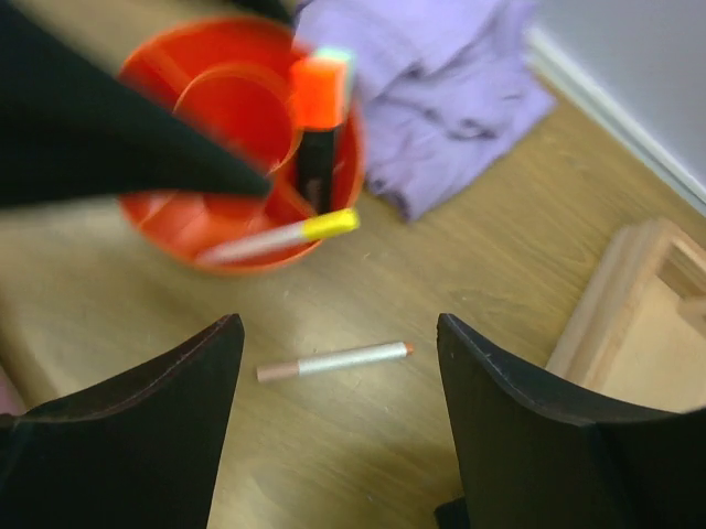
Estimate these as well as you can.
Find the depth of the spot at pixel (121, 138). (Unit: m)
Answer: 0.091 m
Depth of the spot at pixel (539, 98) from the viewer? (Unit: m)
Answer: 0.402 m
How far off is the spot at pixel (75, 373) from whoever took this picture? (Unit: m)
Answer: 0.293 m
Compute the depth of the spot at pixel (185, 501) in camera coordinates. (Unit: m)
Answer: 0.096 m
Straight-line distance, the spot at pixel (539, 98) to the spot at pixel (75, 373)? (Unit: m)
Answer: 0.445 m
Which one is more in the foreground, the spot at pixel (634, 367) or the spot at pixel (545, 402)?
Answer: The spot at pixel (545, 402)
